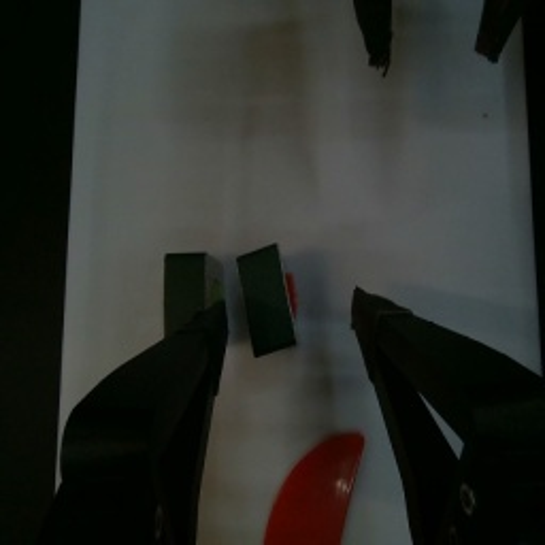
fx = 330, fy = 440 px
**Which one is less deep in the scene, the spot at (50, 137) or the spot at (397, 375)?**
The spot at (397, 375)

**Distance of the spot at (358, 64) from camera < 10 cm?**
No

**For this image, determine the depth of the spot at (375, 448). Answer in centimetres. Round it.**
About 18 cm

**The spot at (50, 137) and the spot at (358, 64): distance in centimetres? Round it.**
About 19 cm

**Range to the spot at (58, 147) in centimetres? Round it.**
About 21 cm

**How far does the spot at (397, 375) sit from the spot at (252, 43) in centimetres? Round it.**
About 17 cm

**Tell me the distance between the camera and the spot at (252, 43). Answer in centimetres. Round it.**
About 20 cm

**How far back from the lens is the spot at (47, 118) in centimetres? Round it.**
About 21 cm

